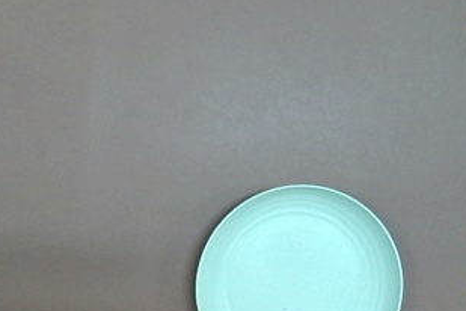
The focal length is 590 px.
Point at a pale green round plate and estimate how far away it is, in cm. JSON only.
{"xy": [299, 272], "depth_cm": 64.5}
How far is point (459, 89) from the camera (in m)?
0.630
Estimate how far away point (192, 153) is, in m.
0.643
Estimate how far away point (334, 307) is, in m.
0.647
